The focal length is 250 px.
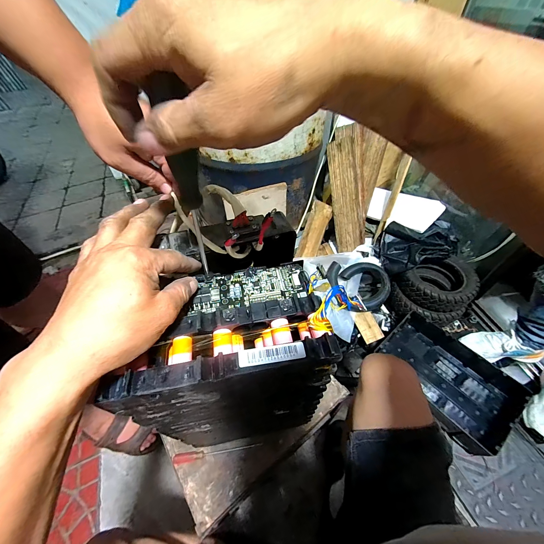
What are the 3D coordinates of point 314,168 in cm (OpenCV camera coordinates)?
(16.6, -40.3, 97.4)

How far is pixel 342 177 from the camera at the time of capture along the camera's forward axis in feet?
3.21

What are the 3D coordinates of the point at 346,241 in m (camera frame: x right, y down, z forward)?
(0.308, -0.125, 1.032)

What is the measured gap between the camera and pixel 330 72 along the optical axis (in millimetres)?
120

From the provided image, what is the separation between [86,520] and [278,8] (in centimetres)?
112.4

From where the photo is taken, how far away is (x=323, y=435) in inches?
30.54

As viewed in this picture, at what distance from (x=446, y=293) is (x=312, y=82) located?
3.072ft

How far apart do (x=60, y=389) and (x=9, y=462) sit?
4.0 centimetres

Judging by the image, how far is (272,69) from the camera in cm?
11.8

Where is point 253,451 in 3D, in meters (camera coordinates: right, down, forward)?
(-0.035, 0.336, 0.465)

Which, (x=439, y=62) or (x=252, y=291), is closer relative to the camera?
(x=439, y=62)

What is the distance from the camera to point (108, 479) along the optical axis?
2.368 feet

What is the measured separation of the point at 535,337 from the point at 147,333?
1.08 metres

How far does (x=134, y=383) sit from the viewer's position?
21.2cm

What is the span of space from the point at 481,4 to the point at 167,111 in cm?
134.5

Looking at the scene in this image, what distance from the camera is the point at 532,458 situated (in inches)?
27.96

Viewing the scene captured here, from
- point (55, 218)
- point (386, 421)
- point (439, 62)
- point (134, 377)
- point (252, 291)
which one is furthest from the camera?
point (55, 218)

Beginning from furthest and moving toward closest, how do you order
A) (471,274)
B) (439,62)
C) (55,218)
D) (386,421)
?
(55,218) → (471,274) → (386,421) → (439,62)

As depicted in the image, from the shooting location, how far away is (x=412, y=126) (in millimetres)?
138

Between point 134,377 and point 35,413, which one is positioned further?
point 134,377

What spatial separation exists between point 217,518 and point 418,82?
1.978 ft

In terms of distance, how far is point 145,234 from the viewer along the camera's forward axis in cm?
24.2

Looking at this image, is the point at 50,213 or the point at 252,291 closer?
the point at 252,291
